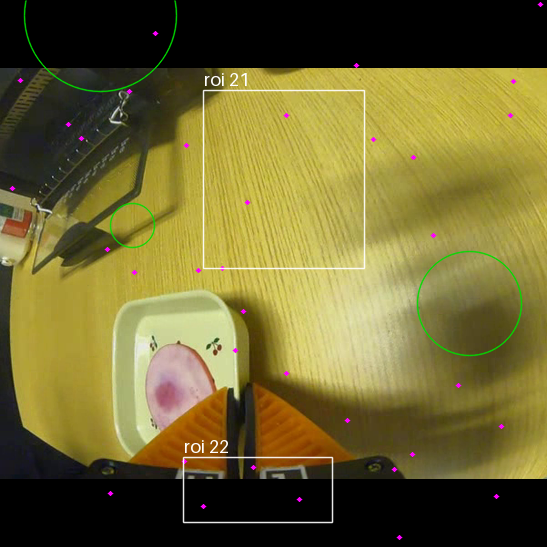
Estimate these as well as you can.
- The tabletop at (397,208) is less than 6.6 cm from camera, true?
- no
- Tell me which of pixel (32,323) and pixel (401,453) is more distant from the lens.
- pixel (32,323)
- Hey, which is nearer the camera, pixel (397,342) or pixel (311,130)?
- pixel (397,342)
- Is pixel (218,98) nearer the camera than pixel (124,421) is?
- no
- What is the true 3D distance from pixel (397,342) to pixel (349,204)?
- 9.0 cm
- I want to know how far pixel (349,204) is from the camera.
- 16.2 cm
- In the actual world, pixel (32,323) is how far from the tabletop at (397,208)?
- 54.6 cm
